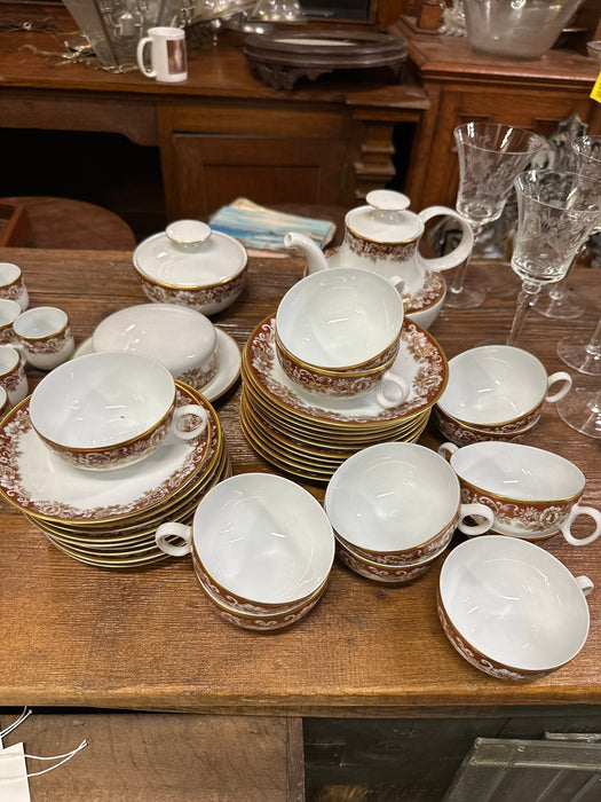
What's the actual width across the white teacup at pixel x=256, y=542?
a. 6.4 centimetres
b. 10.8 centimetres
b

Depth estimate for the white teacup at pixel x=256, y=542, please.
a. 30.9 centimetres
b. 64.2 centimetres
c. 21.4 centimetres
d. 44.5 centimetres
b

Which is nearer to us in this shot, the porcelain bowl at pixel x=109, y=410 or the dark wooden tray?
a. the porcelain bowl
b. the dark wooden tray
a

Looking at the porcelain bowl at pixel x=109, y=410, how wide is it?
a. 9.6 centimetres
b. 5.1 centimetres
a

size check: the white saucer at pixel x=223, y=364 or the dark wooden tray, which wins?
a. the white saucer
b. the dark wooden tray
b

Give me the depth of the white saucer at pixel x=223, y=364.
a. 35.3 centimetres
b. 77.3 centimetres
b

